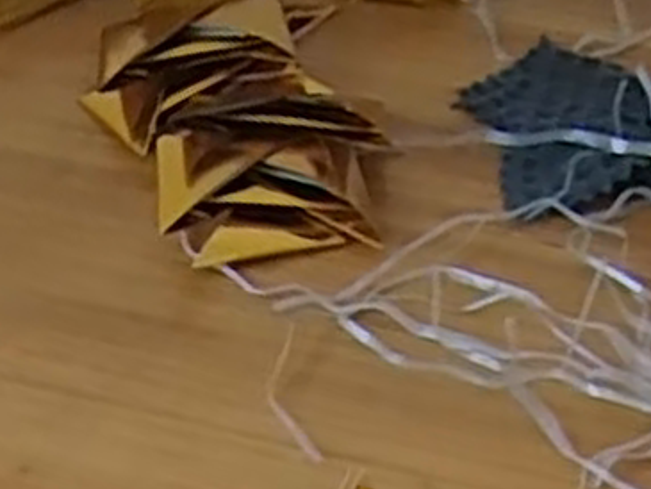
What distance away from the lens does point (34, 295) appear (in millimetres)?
586

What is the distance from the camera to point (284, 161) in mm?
622

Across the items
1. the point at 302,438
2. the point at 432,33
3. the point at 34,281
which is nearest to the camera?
the point at 302,438

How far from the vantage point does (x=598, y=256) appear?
57.6 cm

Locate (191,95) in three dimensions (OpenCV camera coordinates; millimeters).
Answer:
(-69, -77, 673)

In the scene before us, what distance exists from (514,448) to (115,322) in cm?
18.6

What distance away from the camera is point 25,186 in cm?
63.5

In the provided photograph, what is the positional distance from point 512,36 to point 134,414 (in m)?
0.313

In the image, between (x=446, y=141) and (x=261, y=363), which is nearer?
(x=261, y=363)

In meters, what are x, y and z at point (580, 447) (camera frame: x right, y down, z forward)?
(0.100, 0.080, 0.508)

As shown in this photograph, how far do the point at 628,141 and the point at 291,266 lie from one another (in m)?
0.170

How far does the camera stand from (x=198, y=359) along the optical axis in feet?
1.822

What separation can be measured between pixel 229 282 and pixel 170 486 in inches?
4.32

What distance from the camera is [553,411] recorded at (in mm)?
523

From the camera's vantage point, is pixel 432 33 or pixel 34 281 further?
pixel 432 33

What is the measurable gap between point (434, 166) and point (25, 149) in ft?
0.676

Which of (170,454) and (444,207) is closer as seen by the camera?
(170,454)

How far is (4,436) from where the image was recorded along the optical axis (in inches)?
20.83

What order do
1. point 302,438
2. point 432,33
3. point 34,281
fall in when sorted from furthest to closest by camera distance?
1. point 432,33
2. point 34,281
3. point 302,438

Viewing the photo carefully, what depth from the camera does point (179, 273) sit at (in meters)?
0.592

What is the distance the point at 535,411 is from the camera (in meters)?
0.524

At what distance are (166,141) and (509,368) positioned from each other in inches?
7.95

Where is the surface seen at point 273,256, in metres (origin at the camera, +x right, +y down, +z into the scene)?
(-0.024, 0.005, 0.594)
